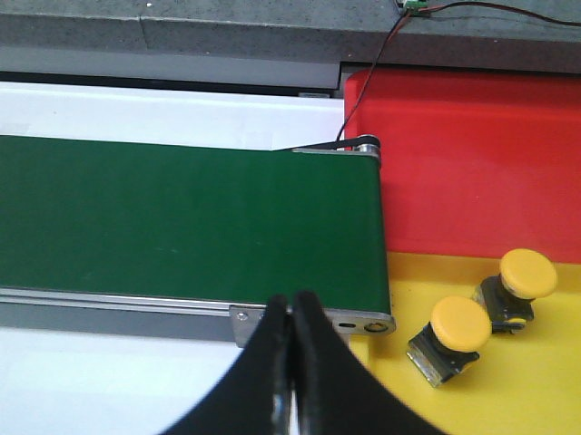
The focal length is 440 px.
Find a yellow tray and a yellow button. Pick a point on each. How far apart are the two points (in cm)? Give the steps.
Yellow tray: at (521, 389), depth: about 33.8 cm
Yellow button: at (460, 322), depth: about 29.2 cm
Offset across the image: about 8.8 cm
Depth offset = 33.8 - 29.2 = 4.6 cm
Distance = sqrt(offset across the image^2 + depth offset^2) = sqrt(8.8^2 + 4.6^2) = 9.9 cm
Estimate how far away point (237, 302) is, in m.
0.311
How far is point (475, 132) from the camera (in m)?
0.515
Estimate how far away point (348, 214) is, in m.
0.358
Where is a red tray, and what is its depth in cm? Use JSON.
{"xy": [481, 151], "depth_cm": 49.7}
